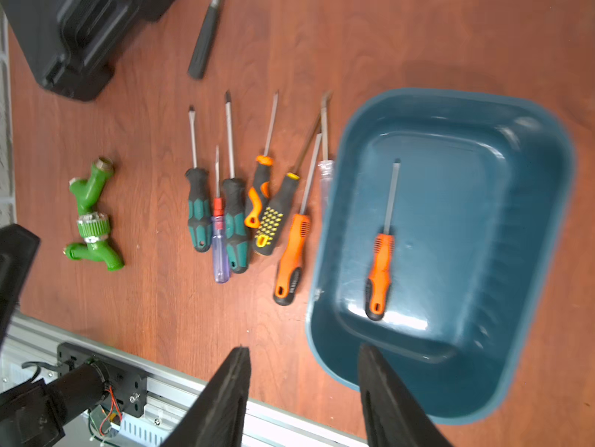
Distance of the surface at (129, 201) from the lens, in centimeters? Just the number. 39.3
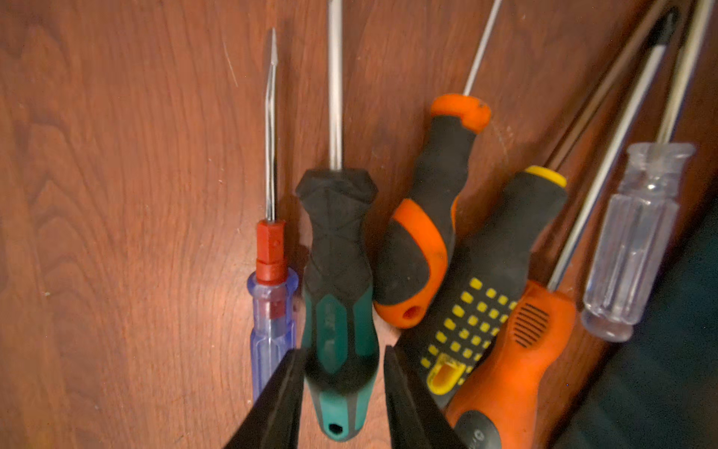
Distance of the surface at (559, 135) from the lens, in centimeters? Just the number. 10.0
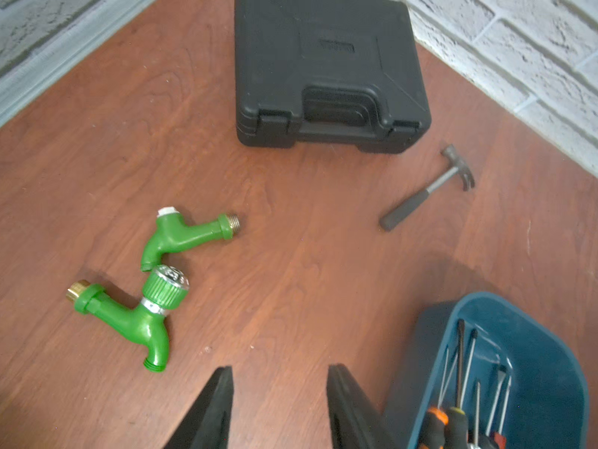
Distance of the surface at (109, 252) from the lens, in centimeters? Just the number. 25.1
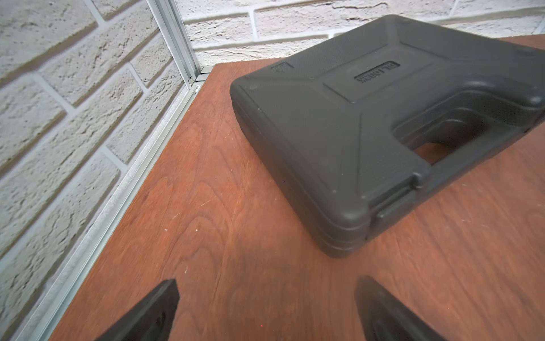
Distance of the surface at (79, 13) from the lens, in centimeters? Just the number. 23.7
